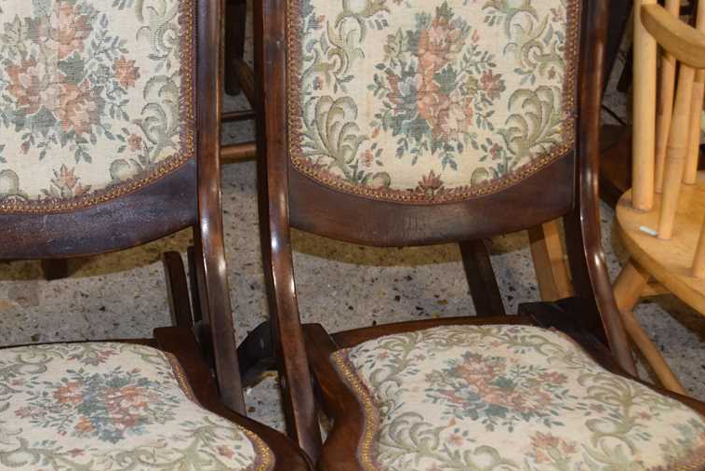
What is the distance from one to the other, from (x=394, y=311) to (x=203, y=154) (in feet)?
2.91

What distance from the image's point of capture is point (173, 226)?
152cm

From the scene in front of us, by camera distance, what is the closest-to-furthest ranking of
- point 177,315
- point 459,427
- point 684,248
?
1. point 459,427
2. point 684,248
3. point 177,315

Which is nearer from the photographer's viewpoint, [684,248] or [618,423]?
[618,423]

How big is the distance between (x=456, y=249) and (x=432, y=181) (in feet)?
3.02

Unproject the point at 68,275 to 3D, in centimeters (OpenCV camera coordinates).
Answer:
(-57, 8, 227)

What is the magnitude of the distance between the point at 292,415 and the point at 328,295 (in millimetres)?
889

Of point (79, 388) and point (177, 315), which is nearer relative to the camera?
point (79, 388)

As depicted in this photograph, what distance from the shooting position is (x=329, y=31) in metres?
1.48

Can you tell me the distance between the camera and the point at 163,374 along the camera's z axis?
1.44m

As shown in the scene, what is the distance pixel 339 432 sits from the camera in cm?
139

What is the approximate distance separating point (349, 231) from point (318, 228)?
0.16 ft

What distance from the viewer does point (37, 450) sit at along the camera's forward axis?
1238 mm

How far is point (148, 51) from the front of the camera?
1.45 m

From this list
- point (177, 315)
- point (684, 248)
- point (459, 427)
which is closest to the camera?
point (459, 427)

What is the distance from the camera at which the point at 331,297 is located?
91.4 inches

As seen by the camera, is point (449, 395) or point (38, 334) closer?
point (449, 395)

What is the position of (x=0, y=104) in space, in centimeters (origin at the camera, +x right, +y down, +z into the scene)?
(-44, -17, 142)

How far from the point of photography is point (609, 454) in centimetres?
135

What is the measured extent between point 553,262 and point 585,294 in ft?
2.07

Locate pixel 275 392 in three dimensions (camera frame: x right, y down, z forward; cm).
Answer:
(-14, 29, 209)

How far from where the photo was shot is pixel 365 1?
149 cm

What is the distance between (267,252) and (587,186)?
1.53 feet
